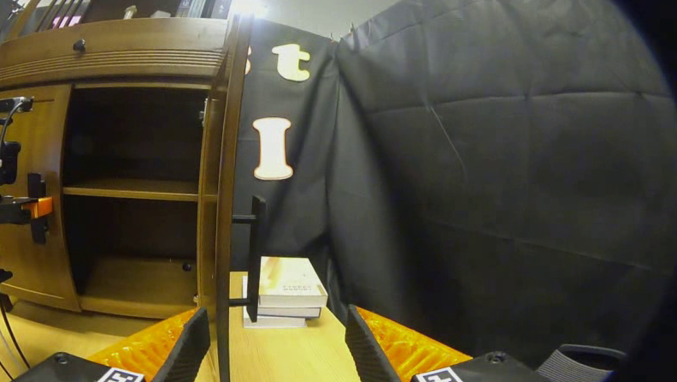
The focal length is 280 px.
The light wooden table at 277,379 and point 240,38: which one is nearer to the camera? Answer in a sentence.
It's point 240,38.
Would you say point 459,108 sits under 200 cm away from the camera?
yes
I'd like to know which is nearer the camera: point 221,363 or point 478,183. Answer in a sentence.
Point 221,363 is closer.
How much distance separates the camera from point 502,209? Answer in a sentence.
That's 56.8 cm.
Depth to point 429,232, please. Tell me briefly.
76.3 cm, roughly.
